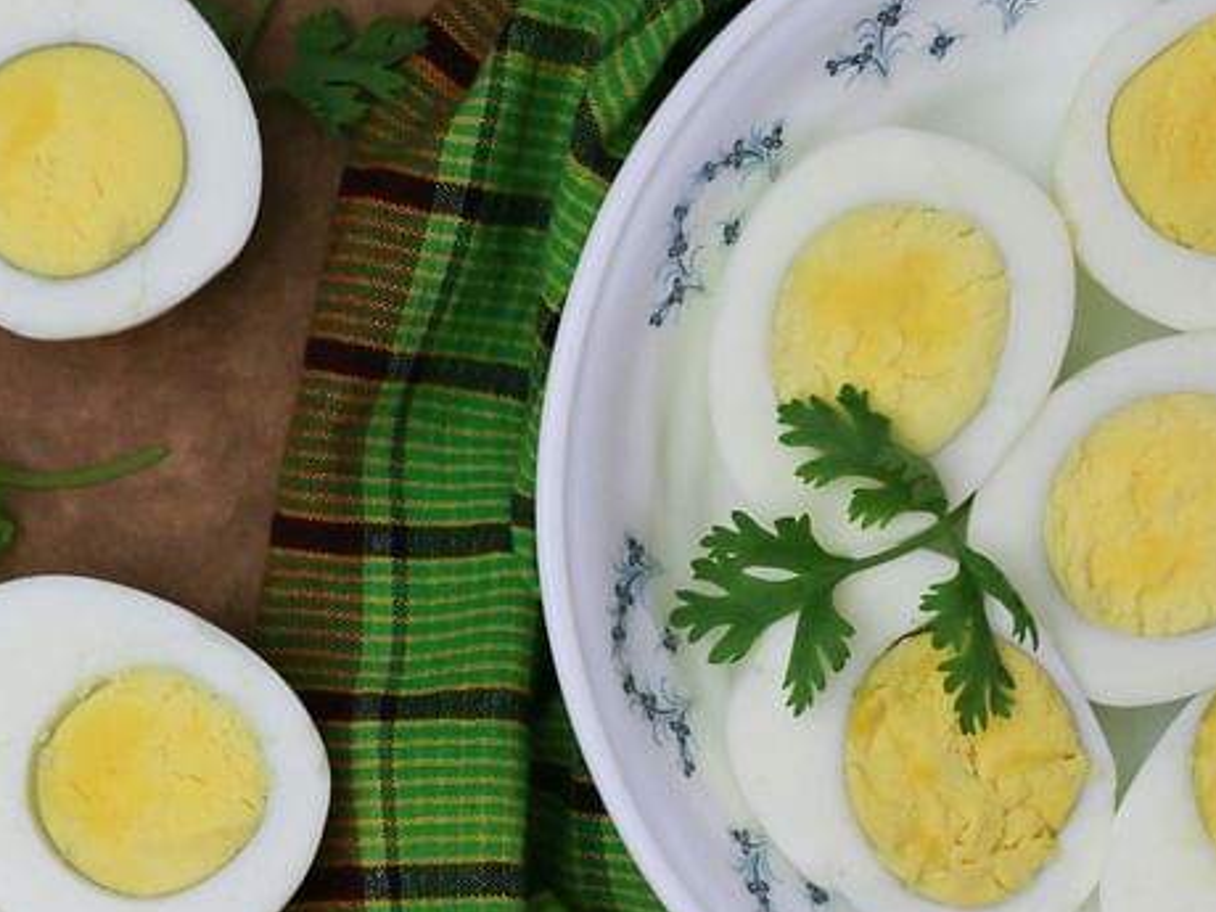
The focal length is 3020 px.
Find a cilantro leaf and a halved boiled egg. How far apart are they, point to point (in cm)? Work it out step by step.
Cilantro leaf: pixel (767, 596), depth ≈ 35.7 cm
Halved boiled egg: pixel (112, 773), depth ≈ 38.1 cm
Offset in the image plane ≈ 8.2 cm
Depth offset = 38.1 − 35.7 = 2.4 cm
Straight-line distance = √(offset in the image plane² + depth offset²) = √(8.2² + 2.4²) = 8.5 cm
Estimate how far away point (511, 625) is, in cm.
39.1
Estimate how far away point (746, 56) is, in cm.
36.0
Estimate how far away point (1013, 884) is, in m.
0.364
